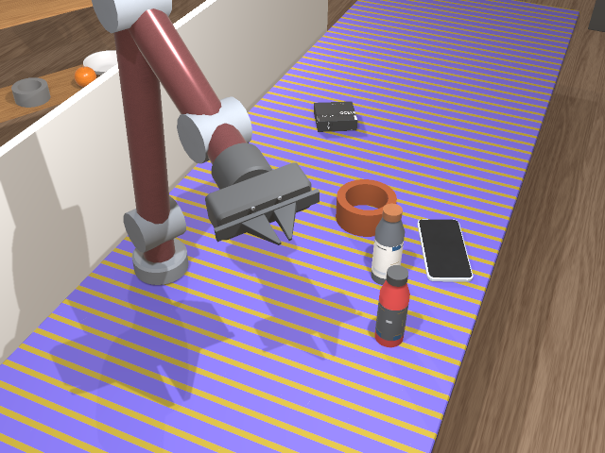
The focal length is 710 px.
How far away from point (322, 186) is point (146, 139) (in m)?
0.463

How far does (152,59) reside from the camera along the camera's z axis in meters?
0.862

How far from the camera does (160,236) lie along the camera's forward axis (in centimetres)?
108.3

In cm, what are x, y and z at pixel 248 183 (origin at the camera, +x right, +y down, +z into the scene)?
(-6.4, -5.0, 82.7)

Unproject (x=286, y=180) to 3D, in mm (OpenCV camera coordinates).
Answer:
(-18, -54, 828)

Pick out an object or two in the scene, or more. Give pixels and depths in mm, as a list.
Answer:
- bottle (388, 243): 1087 mm
- box (335, 116): 1498 mm

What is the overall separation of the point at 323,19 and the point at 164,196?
1.463 meters

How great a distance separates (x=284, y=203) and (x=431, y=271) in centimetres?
42.1

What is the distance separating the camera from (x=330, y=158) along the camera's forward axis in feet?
4.676

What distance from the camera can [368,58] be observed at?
5.806 ft

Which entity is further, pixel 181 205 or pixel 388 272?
pixel 181 205

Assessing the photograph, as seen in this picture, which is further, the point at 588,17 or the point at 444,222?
the point at 588,17

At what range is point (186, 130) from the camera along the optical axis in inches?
35.62

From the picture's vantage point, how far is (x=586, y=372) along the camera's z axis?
1.867 meters

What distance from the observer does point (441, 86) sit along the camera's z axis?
1.662 meters

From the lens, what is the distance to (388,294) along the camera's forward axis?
0.985 m

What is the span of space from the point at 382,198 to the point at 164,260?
1.342ft

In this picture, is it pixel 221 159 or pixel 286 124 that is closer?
pixel 221 159
